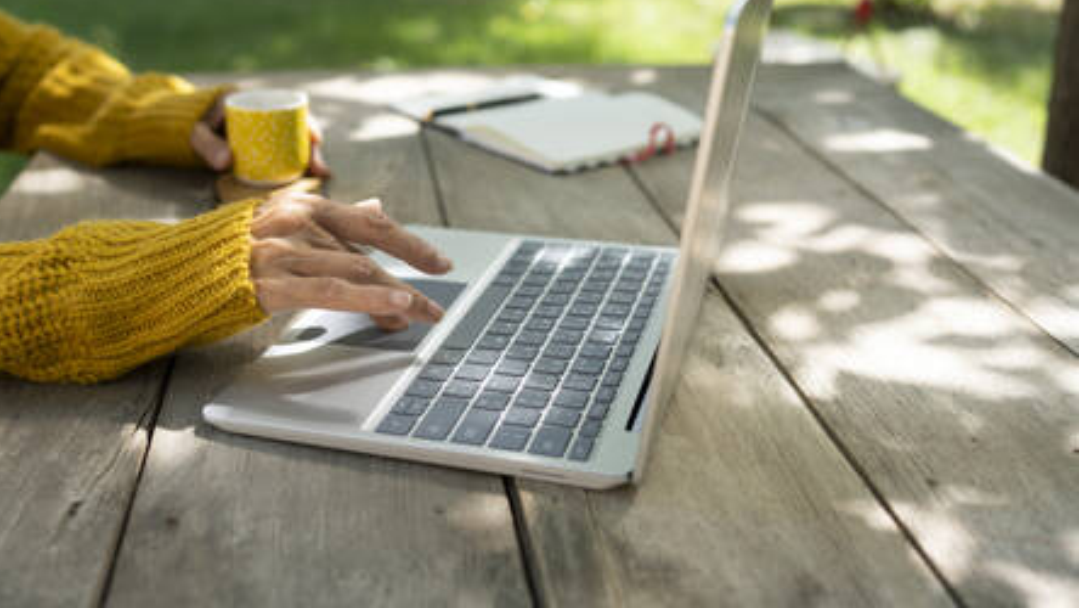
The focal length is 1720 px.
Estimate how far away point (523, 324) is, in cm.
110.7
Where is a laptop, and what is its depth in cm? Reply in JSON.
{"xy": [521, 331], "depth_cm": 109.7}
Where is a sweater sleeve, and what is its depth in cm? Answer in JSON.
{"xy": [52, 86], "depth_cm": 149.6}
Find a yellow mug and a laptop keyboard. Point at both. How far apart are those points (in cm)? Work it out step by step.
Yellow mug: pixel (268, 137), depth ≈ 137.0 cm
Laptop keyboard: pixel (538, 351), depth ≈ 107.1 cm
Offset in the image plane ≈ 25.2 cm
Depth offset = 137.0 − 107.1 = 29.9 cm
Total distance = √(offset in the image plane² + depth offset²) = √(25.2² + 29.9²) = 39.1 cm
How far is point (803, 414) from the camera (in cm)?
103.6
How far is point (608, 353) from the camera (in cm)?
106.9
